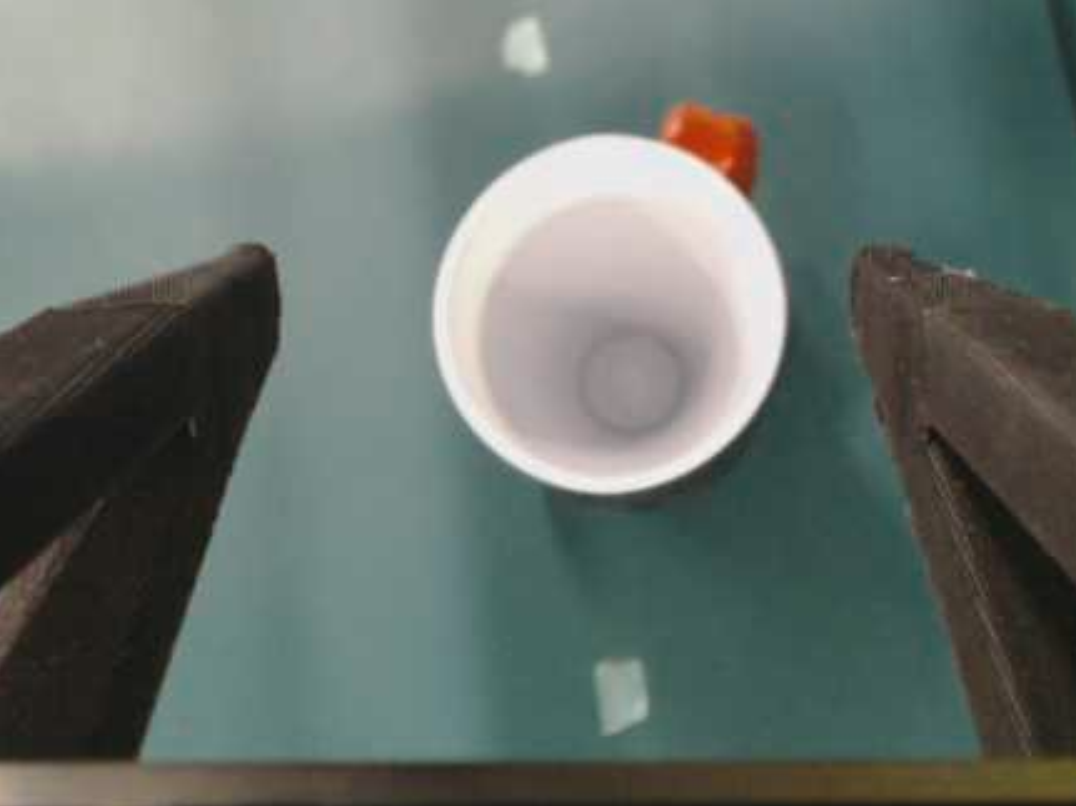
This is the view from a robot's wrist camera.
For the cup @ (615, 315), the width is 8.0 cm.
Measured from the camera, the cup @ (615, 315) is 41.3 cm away.
